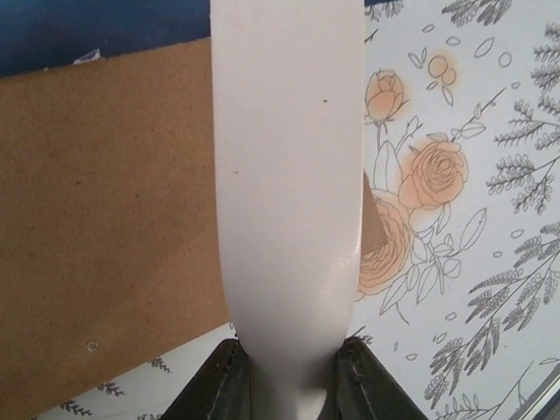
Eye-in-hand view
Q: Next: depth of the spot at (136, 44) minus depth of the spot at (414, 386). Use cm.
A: -5.5 centimetres
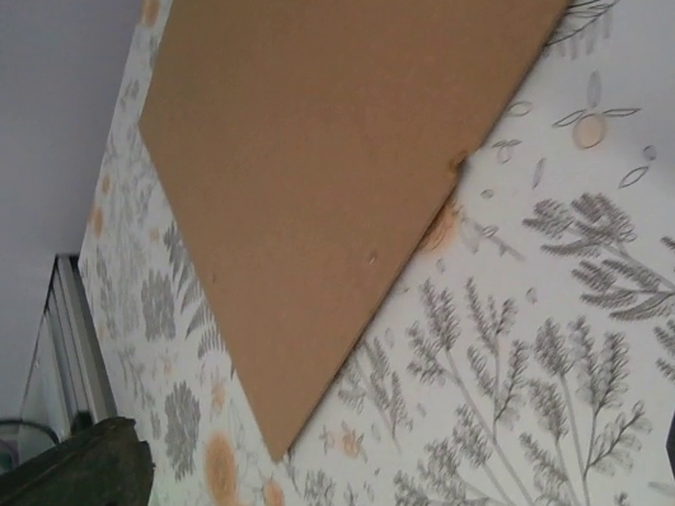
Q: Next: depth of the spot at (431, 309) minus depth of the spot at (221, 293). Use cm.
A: -12.4 centimetres
